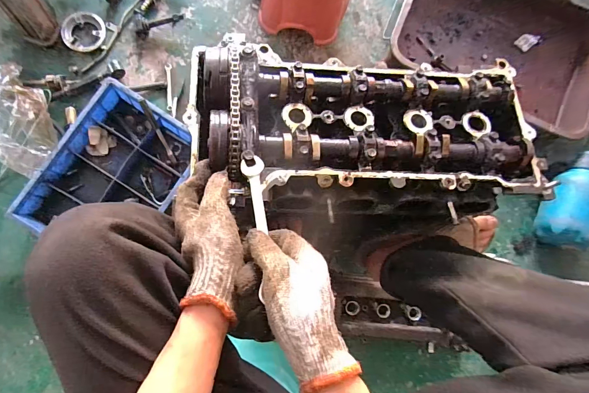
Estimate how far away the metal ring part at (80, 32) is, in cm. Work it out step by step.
Endpoints: (60, 32), (107, 32)
Actual size ≈ 14.0 cm
Size in pixels = 107 - 60 = 47 px
Focal length ≈ 340 px
Depth = focal length · actual size / size in pixels = 340 · 14.0 / 47 = 101.3 cm
